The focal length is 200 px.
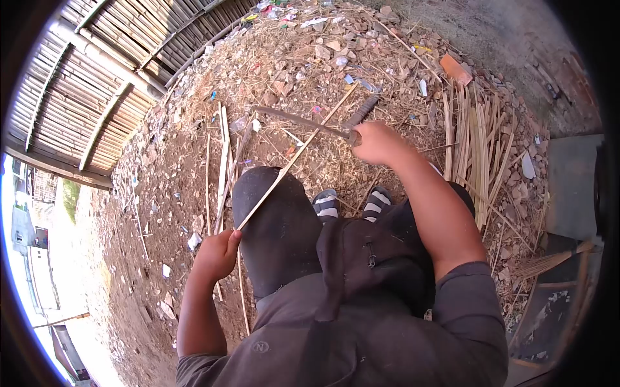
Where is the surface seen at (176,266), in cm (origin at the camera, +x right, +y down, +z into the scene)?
(-74.9, 43.2, 89.6)

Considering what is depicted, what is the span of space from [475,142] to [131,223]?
2143 mm

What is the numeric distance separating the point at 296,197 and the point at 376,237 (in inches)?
7.70

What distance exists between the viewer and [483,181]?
0.591m

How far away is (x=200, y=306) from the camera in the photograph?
0.279 meters

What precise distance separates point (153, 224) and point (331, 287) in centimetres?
126.4

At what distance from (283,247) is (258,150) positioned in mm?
627

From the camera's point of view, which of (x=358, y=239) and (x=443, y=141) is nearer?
(x=358, y=239)

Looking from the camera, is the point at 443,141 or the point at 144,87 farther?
the point at 144,87

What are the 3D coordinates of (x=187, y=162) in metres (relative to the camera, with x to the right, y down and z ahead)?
(-0.700, -0.162, 1.007)

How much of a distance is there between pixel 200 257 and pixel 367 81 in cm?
98.5

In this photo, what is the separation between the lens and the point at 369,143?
36.5 centimetres

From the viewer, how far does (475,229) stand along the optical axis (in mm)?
228

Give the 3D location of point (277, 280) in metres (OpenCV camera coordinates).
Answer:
(-0.064, 0.196, 0.400)

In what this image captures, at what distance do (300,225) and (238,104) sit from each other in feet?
2.912

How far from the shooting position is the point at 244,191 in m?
0.417

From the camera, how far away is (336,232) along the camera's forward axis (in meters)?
0.336

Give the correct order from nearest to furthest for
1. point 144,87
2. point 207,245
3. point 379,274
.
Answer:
point 379,274
point 207,245
point 144,87

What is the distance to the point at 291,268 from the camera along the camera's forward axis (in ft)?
1.303

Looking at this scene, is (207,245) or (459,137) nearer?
(207,245)

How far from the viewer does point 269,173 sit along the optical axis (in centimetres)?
43.3

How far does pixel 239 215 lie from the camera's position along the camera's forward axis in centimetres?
41.1

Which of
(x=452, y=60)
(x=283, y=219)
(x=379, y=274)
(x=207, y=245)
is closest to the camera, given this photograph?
(x=379, y=274)
